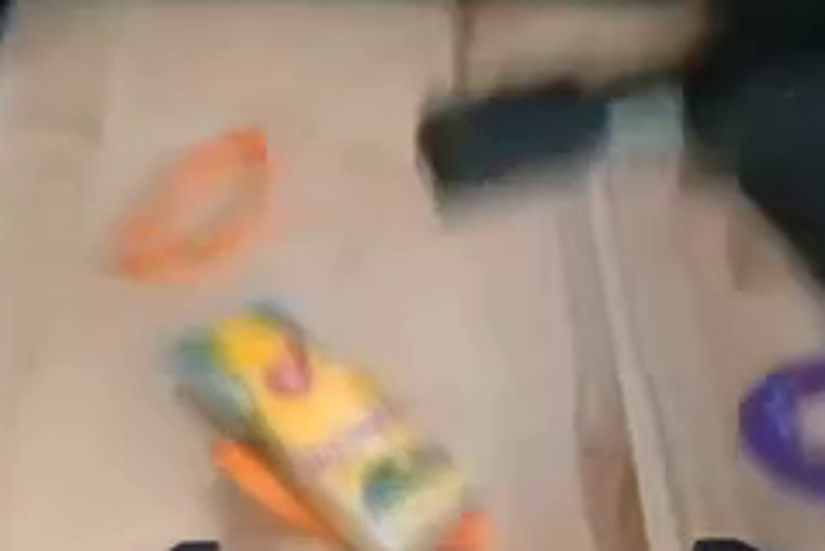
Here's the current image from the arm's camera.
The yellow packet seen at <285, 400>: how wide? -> roughly 0.037m
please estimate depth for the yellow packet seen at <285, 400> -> About 0.312m from the camera.
